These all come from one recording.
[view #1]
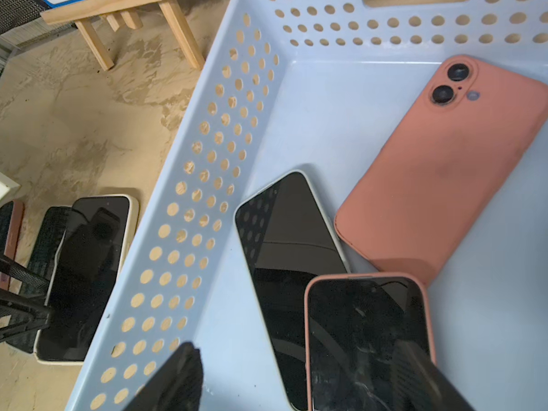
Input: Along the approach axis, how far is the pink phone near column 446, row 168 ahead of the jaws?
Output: about 4.9 inches
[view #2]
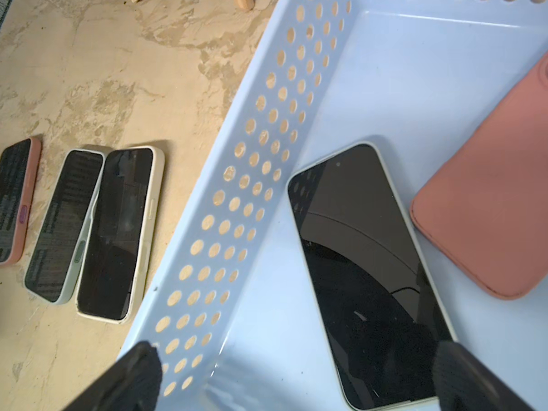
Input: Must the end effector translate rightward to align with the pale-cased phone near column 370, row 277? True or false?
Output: true
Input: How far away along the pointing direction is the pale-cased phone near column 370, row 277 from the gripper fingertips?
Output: about 3.4 inches
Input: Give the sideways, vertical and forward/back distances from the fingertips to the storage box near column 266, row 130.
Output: 0.8 inches left, then 1.2 inches up, then 5.2 inches forward
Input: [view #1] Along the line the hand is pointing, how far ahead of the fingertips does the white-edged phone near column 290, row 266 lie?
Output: about 4.6 inches
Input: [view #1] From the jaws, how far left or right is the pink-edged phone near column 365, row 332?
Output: 1.6 inches right
